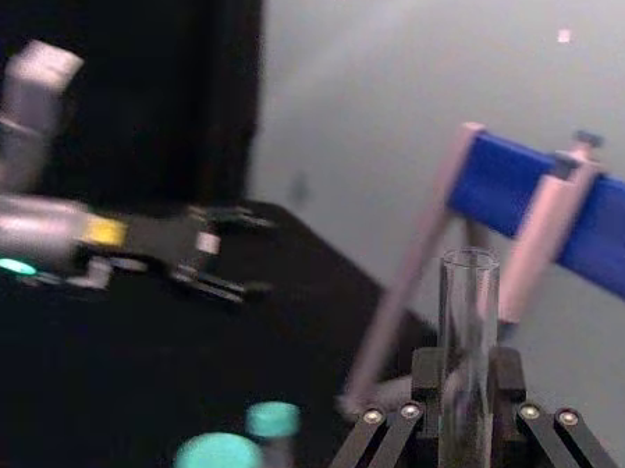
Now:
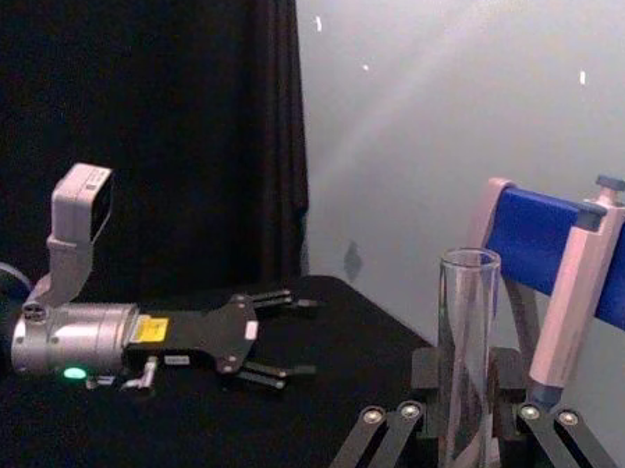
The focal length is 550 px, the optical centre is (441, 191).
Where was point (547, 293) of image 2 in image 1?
[511, 235]
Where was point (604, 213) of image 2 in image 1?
[578, 166]
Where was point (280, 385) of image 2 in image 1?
[238, 299]
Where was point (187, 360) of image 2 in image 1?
[138, 265]
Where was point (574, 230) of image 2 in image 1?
[544, 179]
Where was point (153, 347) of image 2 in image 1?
[110, 249]
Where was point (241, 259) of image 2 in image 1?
[183, 177]
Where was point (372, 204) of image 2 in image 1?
[329, 135]
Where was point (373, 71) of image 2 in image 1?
[346, 0]
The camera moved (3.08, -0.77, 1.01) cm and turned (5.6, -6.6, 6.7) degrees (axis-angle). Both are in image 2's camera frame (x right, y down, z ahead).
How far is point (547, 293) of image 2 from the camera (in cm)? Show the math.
Same point in image 1: (511, 235)
Lens distortion: small
With the camera's turn undone = (511, 235) rotated by (-5.6, 6.6, -6.7) degrees = (586, 279)
Parallax in x = 586 - 547 = 39 px
Pixels from centre = 586 - 441 = 145 px
Depth = (focal length · move right - pixels from centre · move ahead) / parallax = (550 · 3.08 - 145 · 1.01) / 39 = (1694 - 146.45) / 39 = 1547.55 / 39 = 39.7 cm
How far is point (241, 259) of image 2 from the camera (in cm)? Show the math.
Same point in image 1: (183, 177)
Lens distortion: small
With the camera's turn undone = (183, 177) rotated by (-5.6, 6.6, -6.7) degrees = (259, 256)
Parallax in x = 259 - 241 = 18 px
Pixels from centre = 259 - 441 = -182 px
Depth = (focal length · move right - pixels from centre · move ahead) / parallax = (550 · 3.08 - (-182) · 1.01) / 18 = (1694 - (-183.82)) / 18 = 1877.82 / 18 = 104.3 cm
